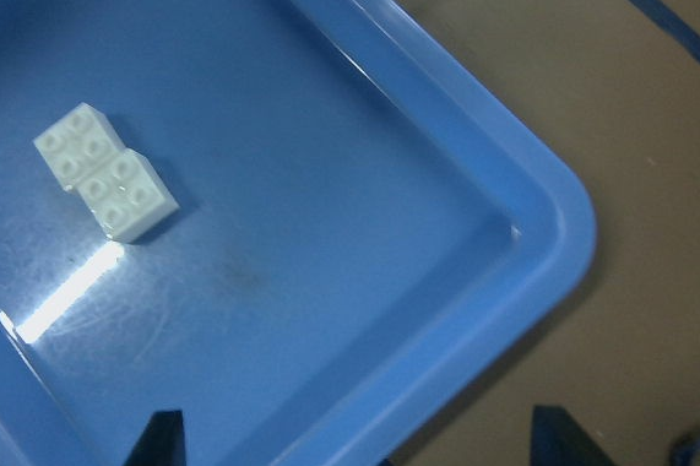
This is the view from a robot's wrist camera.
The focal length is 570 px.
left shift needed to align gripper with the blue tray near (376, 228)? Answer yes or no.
No.
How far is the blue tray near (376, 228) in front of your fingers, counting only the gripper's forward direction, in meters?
About 0.114 m, forward only.
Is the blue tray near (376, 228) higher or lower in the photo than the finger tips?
In the photo, the blue tray near (376, 228) appears higher than the finger tips.
